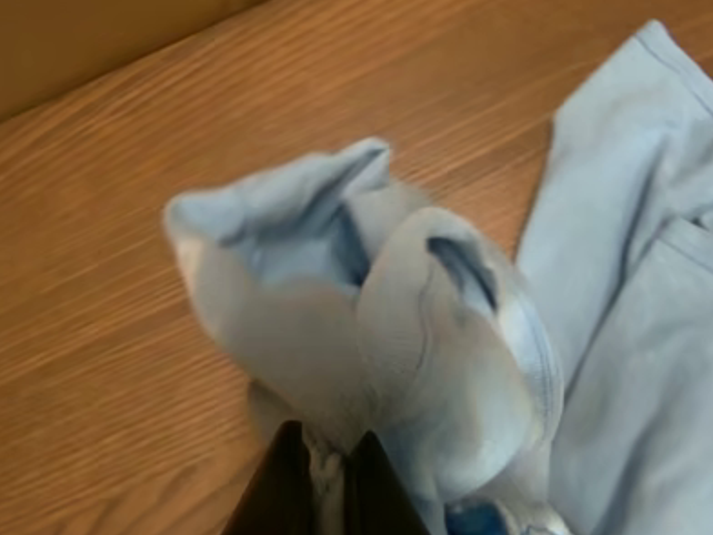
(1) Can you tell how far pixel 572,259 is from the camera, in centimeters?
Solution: 35.5 centimeters.
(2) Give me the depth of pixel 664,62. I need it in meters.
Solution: 0.370 meters.
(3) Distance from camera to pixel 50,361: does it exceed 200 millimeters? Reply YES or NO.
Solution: YES.
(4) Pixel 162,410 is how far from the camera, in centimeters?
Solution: 35.1 centimeters.
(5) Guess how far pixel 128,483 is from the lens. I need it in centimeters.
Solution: 34.5 centimeters.
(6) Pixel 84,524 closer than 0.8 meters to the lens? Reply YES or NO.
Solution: YES.
